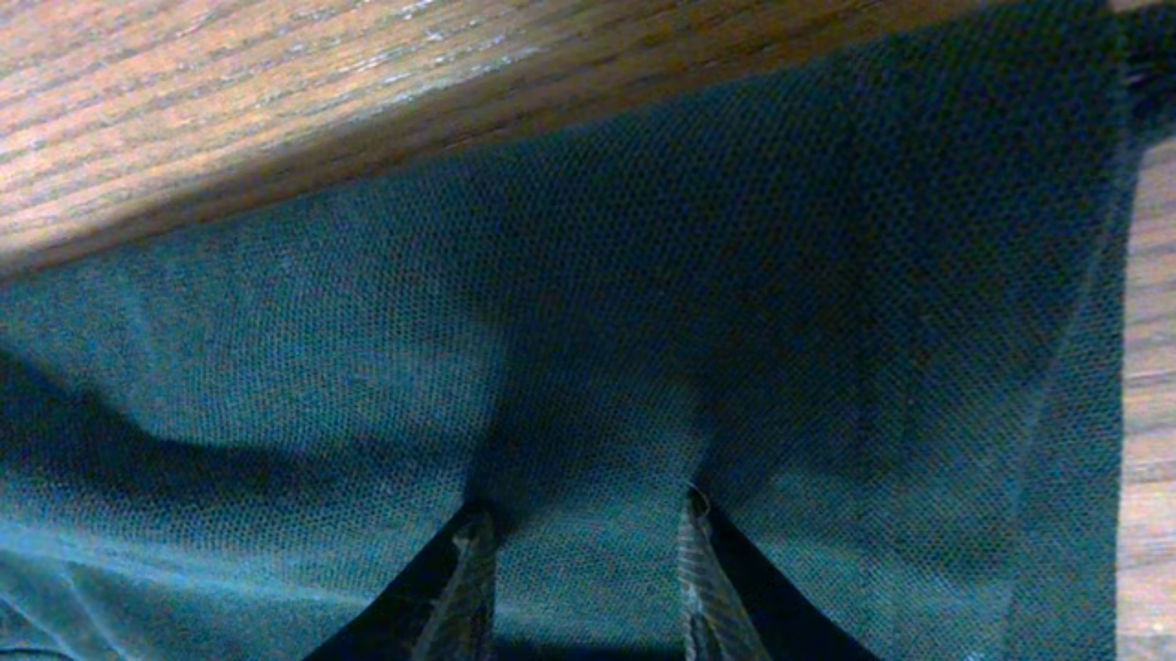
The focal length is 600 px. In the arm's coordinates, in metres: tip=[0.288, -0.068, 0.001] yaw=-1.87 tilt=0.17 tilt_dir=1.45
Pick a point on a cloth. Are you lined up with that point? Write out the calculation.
Cloth: at (644, 276)
Spot straight below the gripper: (585, 529)
Error right in the image ≈ 0.007 m
Error up in the image ≈ 0.044 m
Image right, in the arm's axes = (cos(yaw), sin(yaw)) = (cos(-1.87), sin(-1.87)) = (-0.295, -0.956)
Image up, in the arm's axes = (-sin(yaw), cos(yaw)) = (0.956, -0.295)
Move = error right · image right + error up · image up = 0.007 · (-0.295, -0.956) + 0.044 · (0.956, -0.295) = (0.040, -0.020) m
Goal = tip + move = (0.288, -0.068) + (0.040, -0.020) = (0.328, -0.088) m
Length of the move = √(0.040² + (-0.020)²) = 0.045 m
Lined up (within 0.02 m)? 0.045 ≥ 0.02, so no
